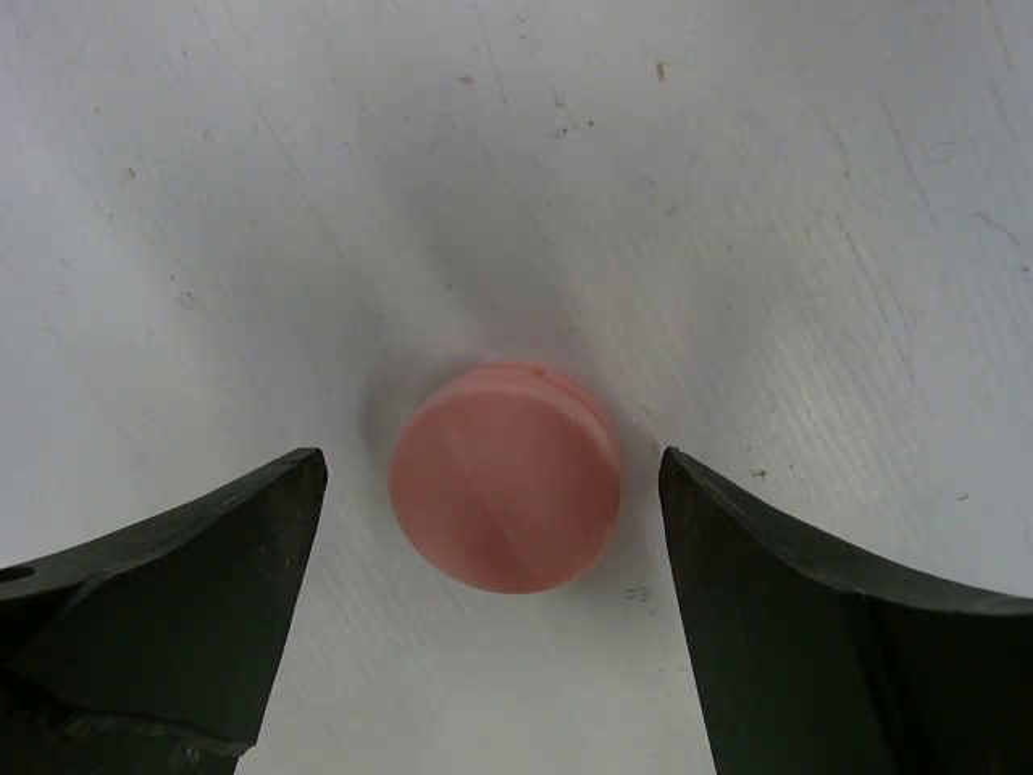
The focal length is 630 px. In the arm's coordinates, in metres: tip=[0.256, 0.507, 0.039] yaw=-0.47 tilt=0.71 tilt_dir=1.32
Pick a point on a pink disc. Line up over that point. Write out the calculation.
Pink disc: at (507, 460)
Where the gripper would land: (490, 467)
Gap right in the image ~ 0.005 m
Gap up in the image ~ 0.004 m
Image right, in the arm's axes = (cos(yaw), sin(yaw)) = (cos(-0.47), sin(-0.47)) = (0.892, -0.453)
Image up, in the arm's axes = (-sin(yaw), cos(yaw)) = (0.453, 0.892)
Move = gap right * image right + gap up * image up = 0.005 * (0.892, -0.453) + 0.004 * (0.453, 0.892) = (0.006, 0.001) m
Target = tip + move = (0.256, 0.507) + (0.006, 0.001) = (0.262, 0.508) m
Distance to move = sqrt(0.006**2 + 0.001**2) = 0.006 m
Lined up before moving (within 0.02 m)? 0.006 < 0.02, so yes
